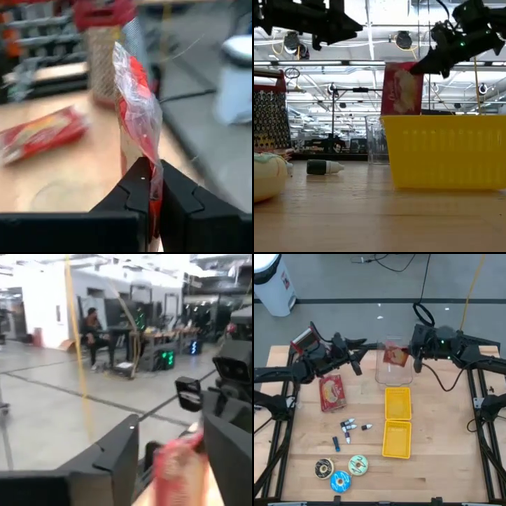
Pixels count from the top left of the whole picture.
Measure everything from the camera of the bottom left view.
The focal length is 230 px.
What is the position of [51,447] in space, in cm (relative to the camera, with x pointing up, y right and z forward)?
(-66.5, -72.6, 230.6)

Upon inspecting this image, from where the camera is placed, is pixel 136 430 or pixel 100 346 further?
pixel 100 346

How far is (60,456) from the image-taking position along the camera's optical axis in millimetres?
2143

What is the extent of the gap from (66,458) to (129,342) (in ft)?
10.892

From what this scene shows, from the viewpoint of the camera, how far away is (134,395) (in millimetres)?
3742

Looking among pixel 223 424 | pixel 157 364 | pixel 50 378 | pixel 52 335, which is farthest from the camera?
pixel 52 335

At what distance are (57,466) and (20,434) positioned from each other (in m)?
0.808

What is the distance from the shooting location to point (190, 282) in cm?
573.7

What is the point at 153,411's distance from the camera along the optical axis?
10.168ft

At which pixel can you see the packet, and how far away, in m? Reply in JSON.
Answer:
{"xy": [177, 463], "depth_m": 0.247}

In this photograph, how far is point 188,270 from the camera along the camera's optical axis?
569.0 centimetres

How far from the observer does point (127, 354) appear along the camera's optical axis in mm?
5138

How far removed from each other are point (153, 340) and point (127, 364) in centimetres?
82.6

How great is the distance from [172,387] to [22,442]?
8.338 feet

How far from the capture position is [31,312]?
669.7 centimetres

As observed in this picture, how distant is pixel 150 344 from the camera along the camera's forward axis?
508.2cm

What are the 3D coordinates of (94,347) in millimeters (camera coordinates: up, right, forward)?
(763, -713, 5425)

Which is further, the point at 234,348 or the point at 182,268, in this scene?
the point at 182,268
